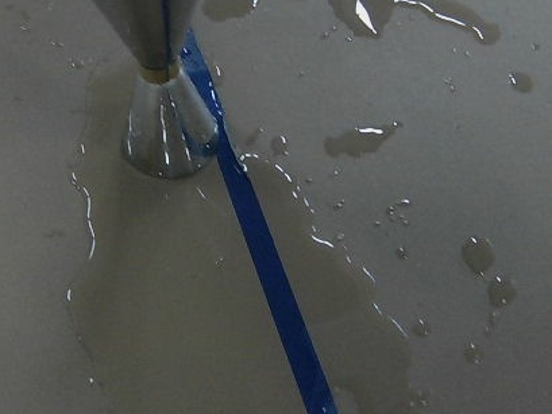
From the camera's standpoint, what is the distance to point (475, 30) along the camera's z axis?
0.304m

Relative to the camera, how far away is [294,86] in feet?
0.933

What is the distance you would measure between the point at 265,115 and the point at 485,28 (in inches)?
4.79

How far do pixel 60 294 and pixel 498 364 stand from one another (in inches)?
6.48

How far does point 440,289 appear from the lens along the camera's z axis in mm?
246

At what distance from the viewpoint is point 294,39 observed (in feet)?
0.973

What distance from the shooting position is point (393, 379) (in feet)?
0.757

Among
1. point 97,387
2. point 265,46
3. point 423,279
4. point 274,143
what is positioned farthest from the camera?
point 265,46

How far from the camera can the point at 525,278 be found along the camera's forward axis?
249 mm

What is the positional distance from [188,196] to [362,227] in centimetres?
7.2

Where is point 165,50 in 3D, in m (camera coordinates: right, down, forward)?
(-0.036, -0.051, 0.200)

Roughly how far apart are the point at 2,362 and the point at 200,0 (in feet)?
0.606

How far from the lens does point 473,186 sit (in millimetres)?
266

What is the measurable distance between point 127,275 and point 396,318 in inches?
4.07

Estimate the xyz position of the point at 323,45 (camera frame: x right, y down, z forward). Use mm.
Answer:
(23, -77, 296)

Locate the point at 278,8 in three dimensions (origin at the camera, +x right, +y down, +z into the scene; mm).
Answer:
(1, -98, 304)

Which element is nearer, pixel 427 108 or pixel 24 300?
pixel 24 300

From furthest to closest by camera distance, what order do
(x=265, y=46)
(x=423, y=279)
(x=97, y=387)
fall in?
1. (x=265, y=46)
2. (x=423, y=279)
3. (x=97, y=387)

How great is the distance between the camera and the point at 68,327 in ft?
0.765

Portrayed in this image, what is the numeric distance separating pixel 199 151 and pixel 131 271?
55 millimetres

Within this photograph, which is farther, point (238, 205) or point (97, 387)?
point (238, 205)

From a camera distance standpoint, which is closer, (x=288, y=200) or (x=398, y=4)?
(x=288, y=200)

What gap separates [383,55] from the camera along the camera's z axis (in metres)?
0.295
